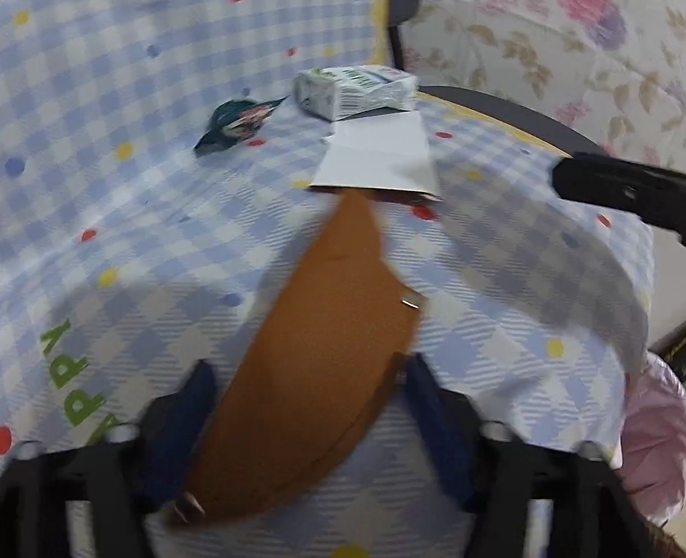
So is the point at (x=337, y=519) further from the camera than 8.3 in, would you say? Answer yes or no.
no
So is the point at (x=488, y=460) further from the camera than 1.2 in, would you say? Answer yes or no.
yes
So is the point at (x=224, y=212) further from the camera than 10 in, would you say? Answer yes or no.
no
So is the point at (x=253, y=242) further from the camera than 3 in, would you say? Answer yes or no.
yes
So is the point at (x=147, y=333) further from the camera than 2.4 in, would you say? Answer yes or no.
yes
